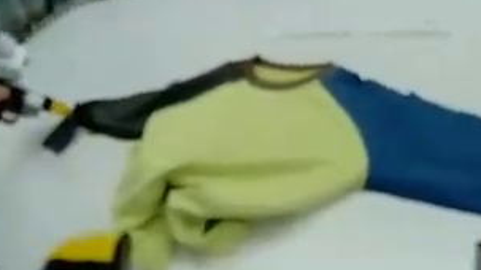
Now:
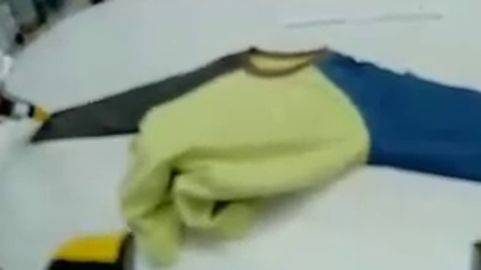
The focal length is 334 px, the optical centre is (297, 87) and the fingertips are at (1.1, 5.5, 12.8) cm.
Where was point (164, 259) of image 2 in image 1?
out of view
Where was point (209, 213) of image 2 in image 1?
[200, 230]
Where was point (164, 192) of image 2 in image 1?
[157, 206]
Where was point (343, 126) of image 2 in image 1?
[343, 147]
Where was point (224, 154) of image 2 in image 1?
[220, 171]
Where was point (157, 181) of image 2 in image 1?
[152, 194]
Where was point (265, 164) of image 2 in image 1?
[261, 183]
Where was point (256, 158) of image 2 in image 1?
[252, 176]
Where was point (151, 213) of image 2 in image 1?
[143, 226]
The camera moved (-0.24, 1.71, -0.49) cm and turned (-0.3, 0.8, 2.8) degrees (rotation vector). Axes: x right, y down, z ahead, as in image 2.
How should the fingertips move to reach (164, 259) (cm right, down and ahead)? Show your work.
In image 1: out of view, so can't triangulate
Depth ≈ 25.4 cm
Right of the camera ≈ -11.9 cm
Down from the camera ≈ 15.5 cm
Offset = (right, down, depth) - fingertips = (-11.9, 15.5, 25.4) - (1.1, 5.5, 12.8) = (-13.0, 10.0, 12.6) cm
Would closing now pinch that exact spot? no
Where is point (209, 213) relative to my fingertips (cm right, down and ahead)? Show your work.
In image 1: (200, 230)
Lens distortion: too large to triangulate
Depth ≈ 26.6 cm
Right of the camera ≈ -7.6 cm
Down from the camera ≈ 10.9 cm
Offset = (right, down, depth) - fingertips = (-7.6, 10.9, 26.6) - (1.1, 5.5, 12.8) = (-8.7, 5.4, 13.8) cm
Would closing now pinch that exact spot? no
